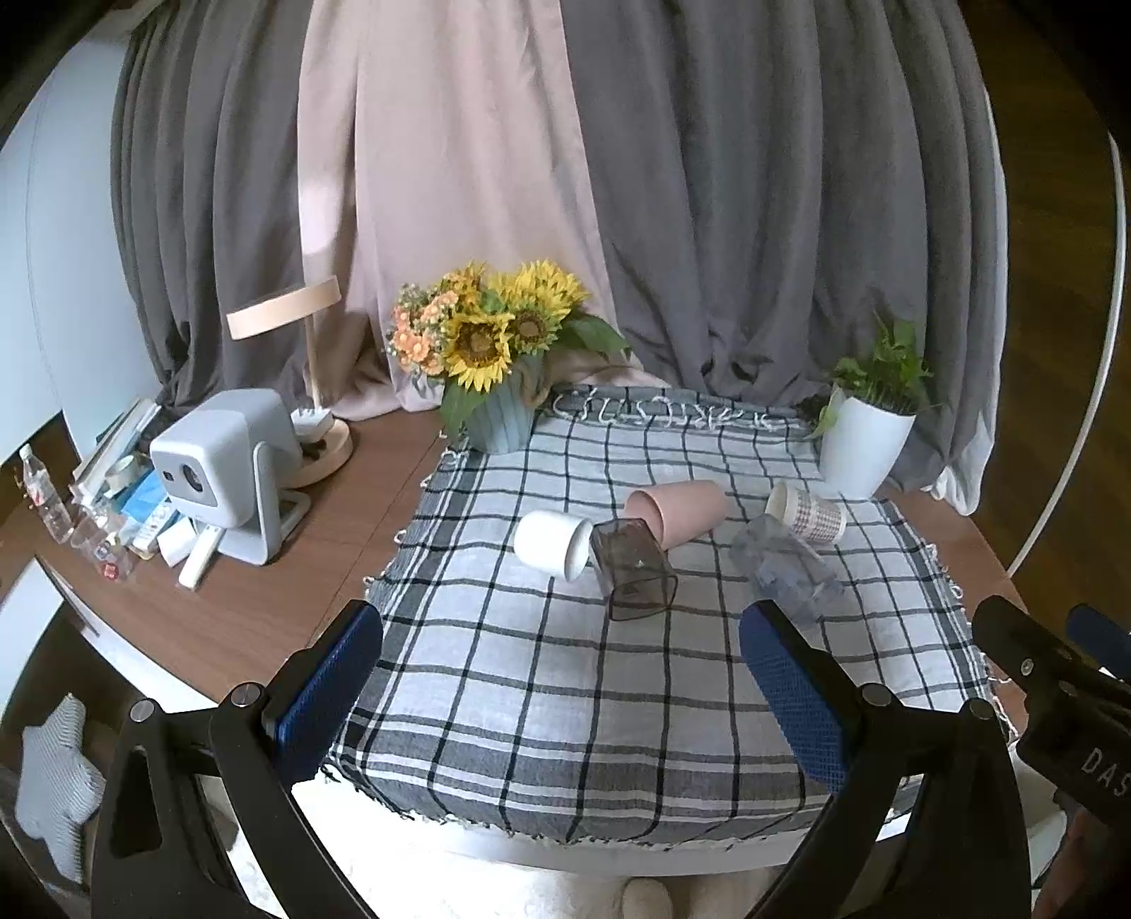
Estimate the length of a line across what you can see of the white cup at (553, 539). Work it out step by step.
Real span ≈ 6.2 cm
Endpoints: (546, 574), (559, 512)
Apparent span = √((559 - 546)² + (574 - 512)²) = 63 px
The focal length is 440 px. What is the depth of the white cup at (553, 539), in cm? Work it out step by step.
Depth = focal length × real span / apparent span = 440 × 6.2 / 63 = 43.3 cm
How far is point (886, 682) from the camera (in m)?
0.309
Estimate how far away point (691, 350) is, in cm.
66.1
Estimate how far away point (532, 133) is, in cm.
47.7
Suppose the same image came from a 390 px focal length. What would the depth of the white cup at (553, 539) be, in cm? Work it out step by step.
Depth = focal length × real span / apparent span = 390 × 6.2 / 63 = 38.4 cm
